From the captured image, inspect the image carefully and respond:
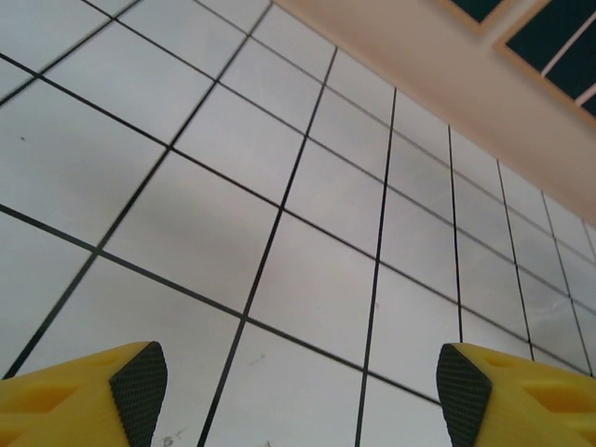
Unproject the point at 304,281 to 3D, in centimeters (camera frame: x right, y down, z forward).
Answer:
(0.7, 4.3, 28.2)

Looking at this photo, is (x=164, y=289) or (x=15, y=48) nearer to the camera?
(x=164, y=289)

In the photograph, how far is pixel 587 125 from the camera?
0.53 meters

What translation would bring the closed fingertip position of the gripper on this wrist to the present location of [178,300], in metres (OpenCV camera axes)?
(-0.075, 0.012, 0.135)

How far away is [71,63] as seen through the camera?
0.905 ft

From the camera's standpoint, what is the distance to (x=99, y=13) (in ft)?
1.03

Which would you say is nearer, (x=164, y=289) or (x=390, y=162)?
(x=164, y=289)

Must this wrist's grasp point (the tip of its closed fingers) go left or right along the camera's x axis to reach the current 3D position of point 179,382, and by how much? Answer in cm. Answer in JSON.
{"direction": "left", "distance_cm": 6.7}

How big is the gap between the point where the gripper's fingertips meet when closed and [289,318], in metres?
0.17

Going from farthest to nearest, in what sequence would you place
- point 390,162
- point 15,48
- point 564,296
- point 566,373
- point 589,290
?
point 589,290, point 564,296, point 390,162, point 15,48, point 566,373

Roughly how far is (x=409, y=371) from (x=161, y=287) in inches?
7.77

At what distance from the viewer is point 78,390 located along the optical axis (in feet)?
0.22

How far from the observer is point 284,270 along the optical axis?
10.93 inches

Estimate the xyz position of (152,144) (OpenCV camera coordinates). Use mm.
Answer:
(-108, -61, 276)

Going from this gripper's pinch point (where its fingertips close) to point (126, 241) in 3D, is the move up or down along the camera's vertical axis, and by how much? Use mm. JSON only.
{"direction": "up", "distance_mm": 24}

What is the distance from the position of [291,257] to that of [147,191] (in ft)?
0.38

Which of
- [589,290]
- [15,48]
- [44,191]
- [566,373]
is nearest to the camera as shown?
[566,373]

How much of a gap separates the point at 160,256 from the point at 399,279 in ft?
0.67

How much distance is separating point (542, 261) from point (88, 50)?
55.5 cm

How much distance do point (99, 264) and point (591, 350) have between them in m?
0.53

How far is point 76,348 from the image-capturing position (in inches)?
7.51

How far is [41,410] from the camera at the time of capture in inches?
2.71

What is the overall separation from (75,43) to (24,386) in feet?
1.00

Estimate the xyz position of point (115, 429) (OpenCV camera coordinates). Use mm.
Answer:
(-36, 40, 71)

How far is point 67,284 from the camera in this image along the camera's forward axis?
204 mm

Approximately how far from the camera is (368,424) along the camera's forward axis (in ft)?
0.82

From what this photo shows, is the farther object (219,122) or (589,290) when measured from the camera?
(589,290)
